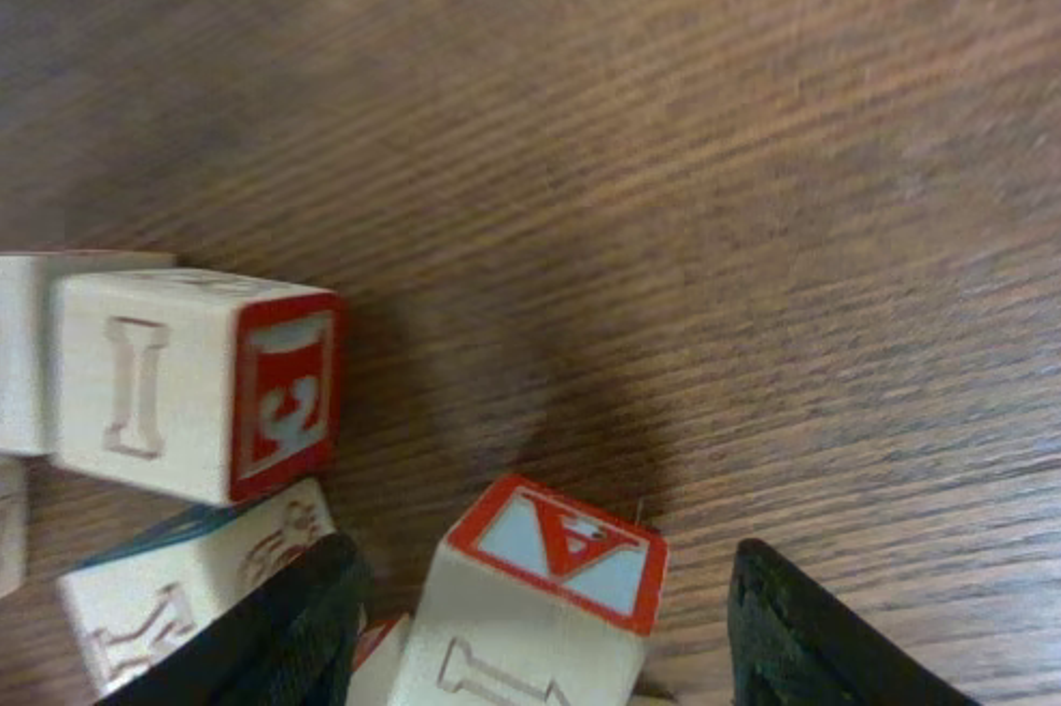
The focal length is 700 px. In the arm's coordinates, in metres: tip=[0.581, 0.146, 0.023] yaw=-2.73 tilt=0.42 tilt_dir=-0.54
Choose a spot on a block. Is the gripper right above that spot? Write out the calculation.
Block: at (199, 397)
Going straight down, the gripper lands at: (538, 572)
Offset right in the image ≈ -0.047 m
Offset up in the image ≈ 0.023 m
Image right, in the arm's axes = (cos(yaw), sin(yaw)) = (cos(-2.73), sin(-2.73)) = (-0.916, -0.400)
Image up, in the arm's axes = (-sin(yaw), cos(yaw)) = (0.400, -0.916)
Move = offset right × image right + offset up × image up = -0.047 × (-0.916, -0.400) + 0.023 × (0.400, -0.916) = (0.052, -0.002) m
New position = tip + move = (0.581, 0.146) + (0.052, -0.002) = (0.633, 0.144) m
Distance to move = √(0.052² + (-0.002)²) = 0.052 m
Lined up (within 0.02 m)? 0.052 ≥ 0.02, so no
